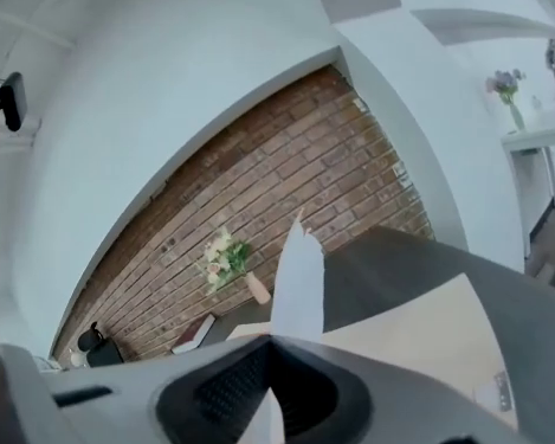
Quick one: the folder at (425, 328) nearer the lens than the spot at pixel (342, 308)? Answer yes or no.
yes
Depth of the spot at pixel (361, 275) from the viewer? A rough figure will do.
448 millimeters
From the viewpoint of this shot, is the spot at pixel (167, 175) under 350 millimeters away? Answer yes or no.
no
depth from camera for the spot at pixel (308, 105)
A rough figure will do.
693 millimeters
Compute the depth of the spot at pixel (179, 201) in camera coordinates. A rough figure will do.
778 millimeters
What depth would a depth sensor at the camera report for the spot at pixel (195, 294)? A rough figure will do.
813 millimeters
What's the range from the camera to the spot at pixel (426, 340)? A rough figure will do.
157 millimeters
